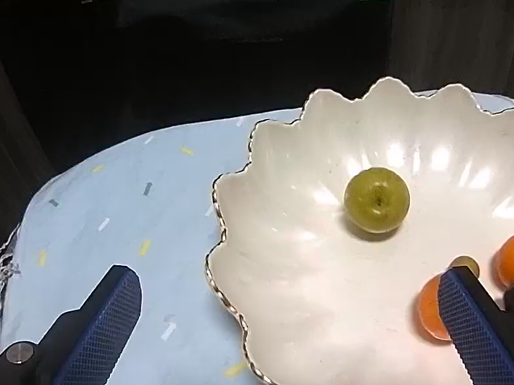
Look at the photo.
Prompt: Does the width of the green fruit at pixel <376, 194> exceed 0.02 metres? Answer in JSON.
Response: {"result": true}

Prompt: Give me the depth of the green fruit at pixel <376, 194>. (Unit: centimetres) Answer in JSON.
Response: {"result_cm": 27.9}

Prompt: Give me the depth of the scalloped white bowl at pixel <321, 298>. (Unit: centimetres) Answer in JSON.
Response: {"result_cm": 26.5}

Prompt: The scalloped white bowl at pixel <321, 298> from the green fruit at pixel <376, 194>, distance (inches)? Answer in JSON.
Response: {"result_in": 3.2}

